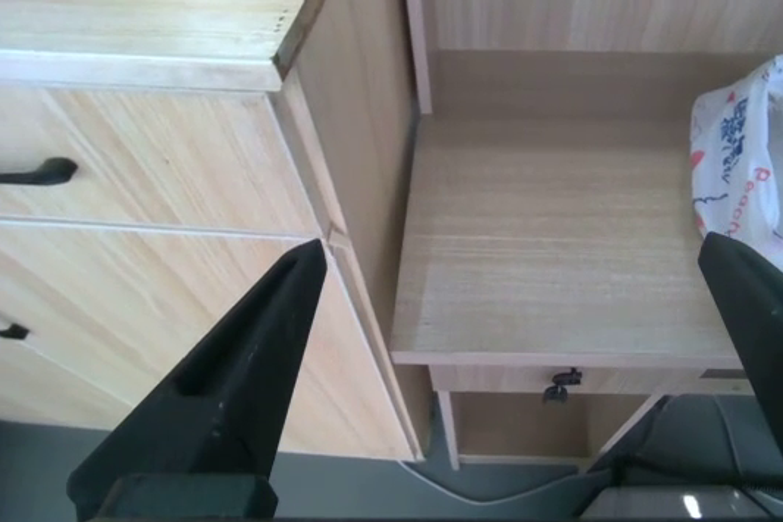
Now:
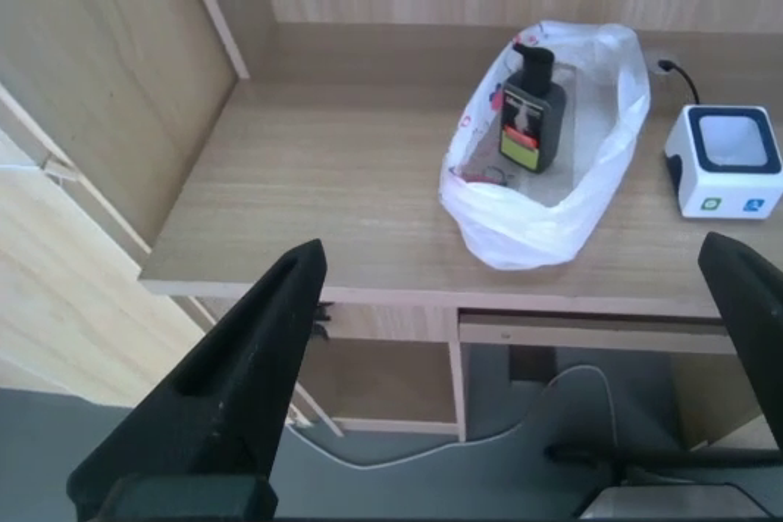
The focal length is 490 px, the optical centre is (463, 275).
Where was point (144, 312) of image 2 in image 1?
[330, 368]
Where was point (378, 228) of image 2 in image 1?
[633, 285]
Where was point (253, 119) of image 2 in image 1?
[452, 160]
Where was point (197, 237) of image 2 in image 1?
[440, 299]
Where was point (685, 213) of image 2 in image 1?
out of view
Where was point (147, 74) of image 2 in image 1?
[380, 119]
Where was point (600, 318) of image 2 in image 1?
out of view
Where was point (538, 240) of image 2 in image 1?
out of view
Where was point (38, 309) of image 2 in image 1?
hidden
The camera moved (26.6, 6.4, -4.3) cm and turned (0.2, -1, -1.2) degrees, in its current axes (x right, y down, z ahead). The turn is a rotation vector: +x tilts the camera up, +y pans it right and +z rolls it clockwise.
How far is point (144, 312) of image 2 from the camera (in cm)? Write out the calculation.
Match in image 1: (330, 368)
Lens distortion: small
Corrected for the turn = (330, 368) rotated by (-0.2, 1, 1.2) degrees = (337, 367)
Parallax in x = 337 - 144 = 193 px
Pixels from centre = 337 - 463 = -126 px
Depth = (focal length × move right - pixels from centre × move ahead) / parallax = (490 × 26.6 - (-126) × (-4.3)) / 193 = (13034 - 541.8) / 193 = 12492.2 / 193 = 64.7 cm
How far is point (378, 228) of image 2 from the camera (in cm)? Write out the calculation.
Match in image 1: (633, 285)
Lens distortion: small
Corrected for the turn = (633, 285) rotated by (-0.2, 1, 1.2) degrees = (642, 290)
Parallax in x = 642 - 378 = 264 px
Pixels from centre = 642 - 463 = 179 px
Depth = (focal length × move right - pixels from centre × move ahead) / parallax = (490 × 26.6 - 179 × (-4.3)) / 264 = (13034 - (-769.7)) / 264 = 13803.7 / 264 = 52.3 cm
